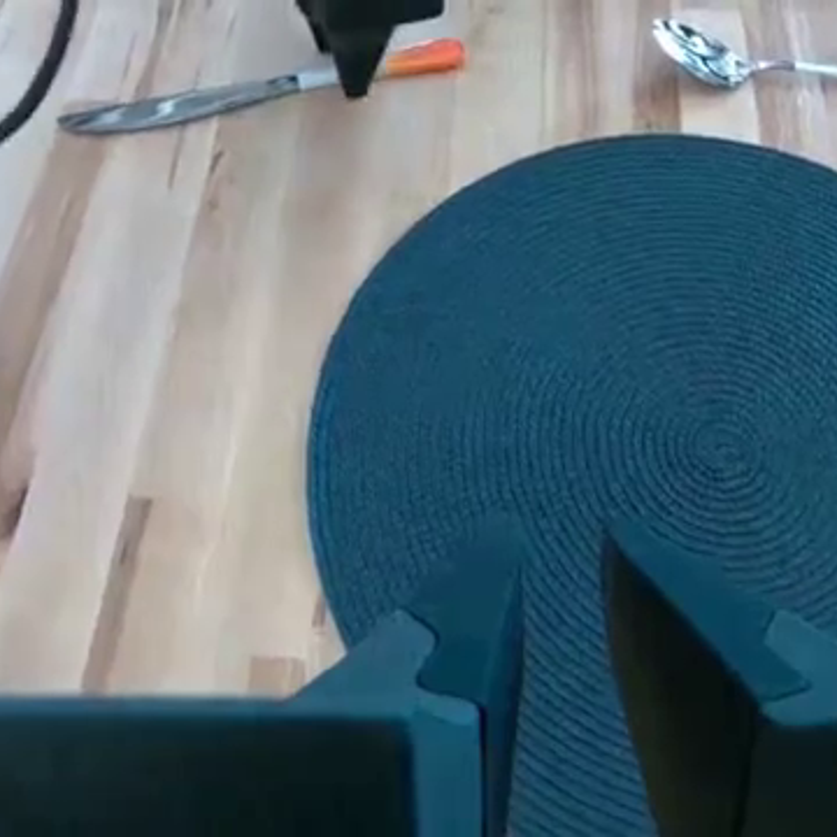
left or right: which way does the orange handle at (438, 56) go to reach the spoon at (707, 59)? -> right
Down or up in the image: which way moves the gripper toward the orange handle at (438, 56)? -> up
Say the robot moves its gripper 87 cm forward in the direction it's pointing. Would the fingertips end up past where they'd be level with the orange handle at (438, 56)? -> yes
